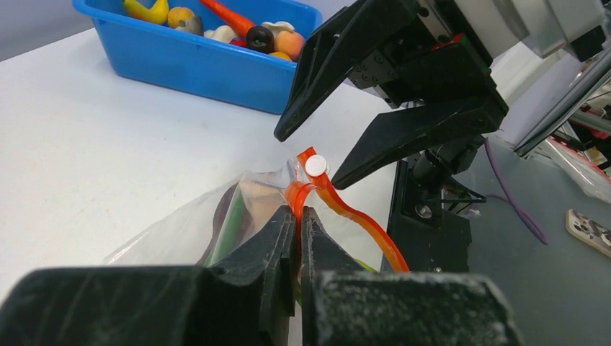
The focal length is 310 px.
Tell me how far into the scene point (172, 83) sits, measured from the camera. (Unit: mm) Just the number.
Answer: 567
Need depth of point (429, 166) from the camera. (Unit: mm) Just the number.
Answer: 528
Of point (273, 65) and point (6, 223), which sits deeper in the scene?
Answer: point (273, 65)
For this image, determine the depth of point (6, 138). (Unit: mm) Just the number.
Answer: 423
At what distance from the camera does point (117, 36) appear? (Unit: mm) Just the number.
Answer: 497
Does point (39, 213) lie beyond 600 mm of the camera?
Answer: no
